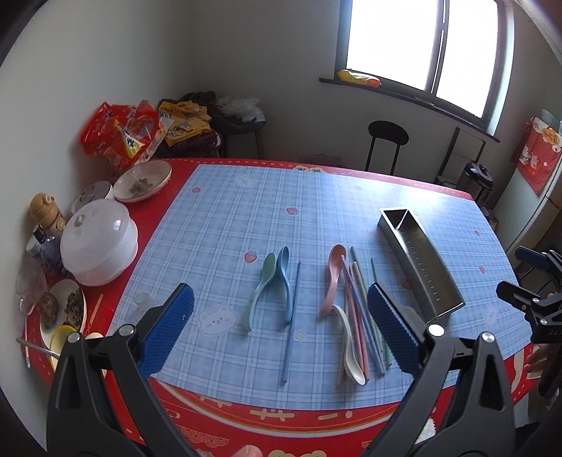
pixel column 262, row 250 camera range - 0.43 meters
pixel column 312, row 151 camera range - 1.34 meters
pixel column 139, row 130 camera range - 0.53 meters
pixel column 190, row 283 camera range - 0.37 meters
